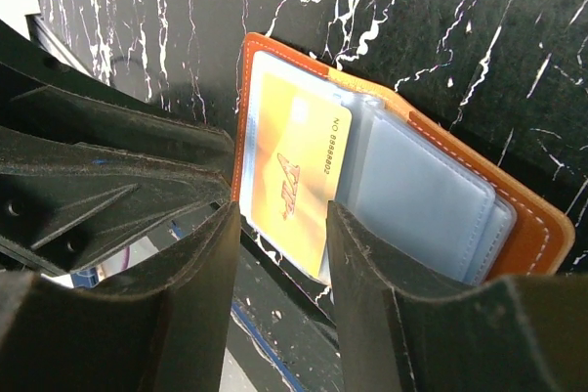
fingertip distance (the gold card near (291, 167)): 30 mm
